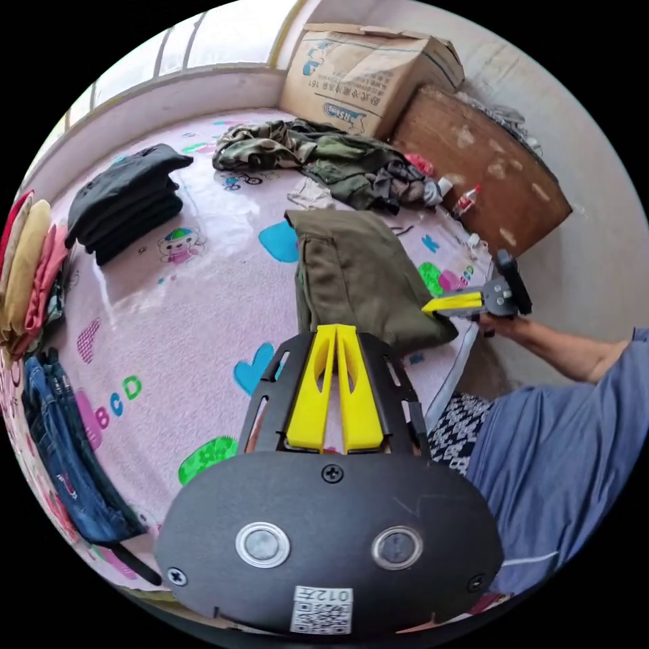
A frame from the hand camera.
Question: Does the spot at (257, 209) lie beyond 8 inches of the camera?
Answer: Yes.

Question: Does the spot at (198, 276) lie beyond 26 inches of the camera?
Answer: No.

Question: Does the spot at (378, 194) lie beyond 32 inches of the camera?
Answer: No.

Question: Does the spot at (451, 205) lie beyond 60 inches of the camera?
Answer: No.

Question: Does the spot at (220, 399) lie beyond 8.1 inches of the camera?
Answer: Yes.

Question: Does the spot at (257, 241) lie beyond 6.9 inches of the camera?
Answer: Yes.

